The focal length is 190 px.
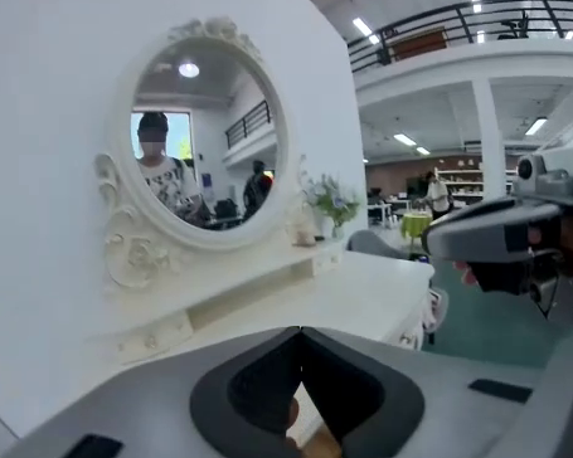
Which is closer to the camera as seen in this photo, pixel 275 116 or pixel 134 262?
pixel 134 262

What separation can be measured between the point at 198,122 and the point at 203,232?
302 mm

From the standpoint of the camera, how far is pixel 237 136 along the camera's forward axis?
1.810 ft

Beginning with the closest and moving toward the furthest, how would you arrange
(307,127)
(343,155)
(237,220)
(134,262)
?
(134,262)
(237,220)
(307,127)
(343,155)

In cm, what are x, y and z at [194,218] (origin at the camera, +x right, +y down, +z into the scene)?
(-23.9, -2.9, 47.4)

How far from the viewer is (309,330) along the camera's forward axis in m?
0.102

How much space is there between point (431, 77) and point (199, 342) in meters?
3.659

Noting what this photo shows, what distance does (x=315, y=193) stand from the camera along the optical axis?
672 mm

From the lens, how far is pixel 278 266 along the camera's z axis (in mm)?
500

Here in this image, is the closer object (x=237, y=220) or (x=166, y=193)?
(x=166, y=193)

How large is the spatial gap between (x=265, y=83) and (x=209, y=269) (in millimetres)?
622

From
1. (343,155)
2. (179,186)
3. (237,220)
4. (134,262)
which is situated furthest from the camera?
(343,155)

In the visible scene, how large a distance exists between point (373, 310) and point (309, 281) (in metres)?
0.232

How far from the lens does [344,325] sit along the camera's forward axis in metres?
0.360

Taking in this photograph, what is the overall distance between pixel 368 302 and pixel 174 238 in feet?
1.630

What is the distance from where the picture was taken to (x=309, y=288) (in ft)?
1.756

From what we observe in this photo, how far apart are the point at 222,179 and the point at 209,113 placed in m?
0.196

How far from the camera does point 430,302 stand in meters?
0.702

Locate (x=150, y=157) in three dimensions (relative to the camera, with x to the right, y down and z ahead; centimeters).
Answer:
(-32.6, -17.1, 39.4)

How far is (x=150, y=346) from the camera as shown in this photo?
0.972ft

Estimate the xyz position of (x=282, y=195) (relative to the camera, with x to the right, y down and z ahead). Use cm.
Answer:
(-1.3, -11.1, 62.8)

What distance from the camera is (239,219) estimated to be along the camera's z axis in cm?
56.2
